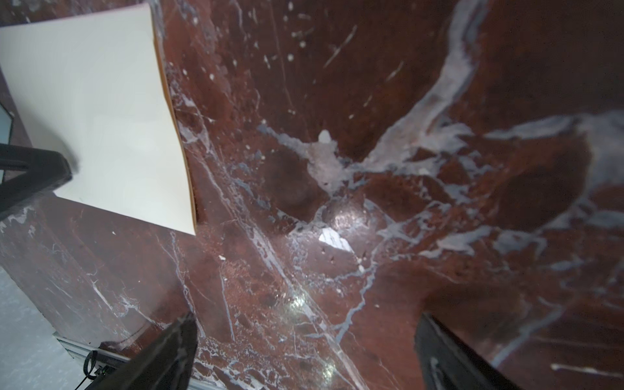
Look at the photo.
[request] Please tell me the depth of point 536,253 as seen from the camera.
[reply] Point 536,253 is at a depth of 7.3 cm.
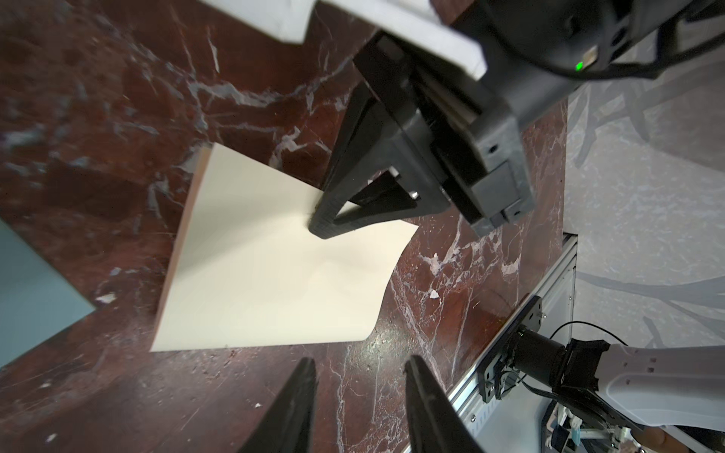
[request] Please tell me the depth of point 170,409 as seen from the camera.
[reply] Point 170,409 is at a depth of 14.8 cm.
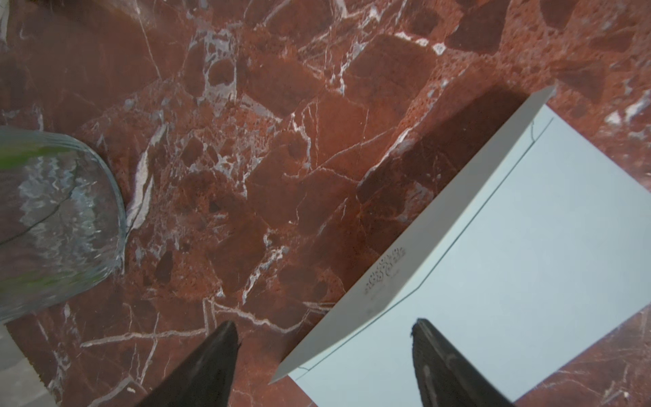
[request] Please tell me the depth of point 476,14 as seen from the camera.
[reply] Point 476,14 is at a depth of 11.7 cm.
